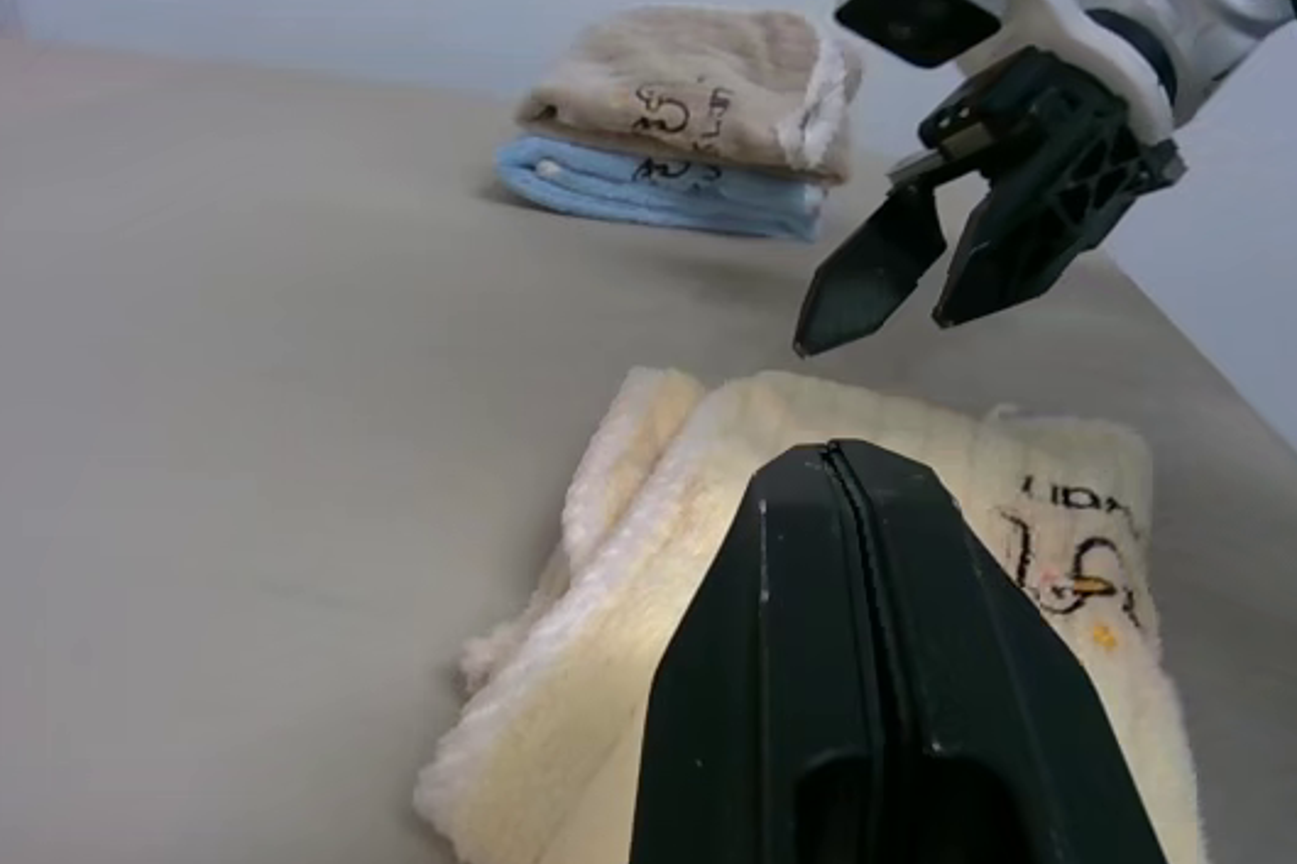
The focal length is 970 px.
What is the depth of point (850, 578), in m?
0.07
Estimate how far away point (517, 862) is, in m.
0.15
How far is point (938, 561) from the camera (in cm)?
7.1
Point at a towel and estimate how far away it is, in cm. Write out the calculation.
Position in the image: (664, 84)
Endpoints: (558, 61), (847, 103)
Span in pixels = √((847 − 558)² + (103 − 61)²) = 292 px
Actual span ≈ 13.6 cm
Depth = focal length × actual span ÷ span in pixels = 970 × 13.6 ÷ 292 = 45.2 cm
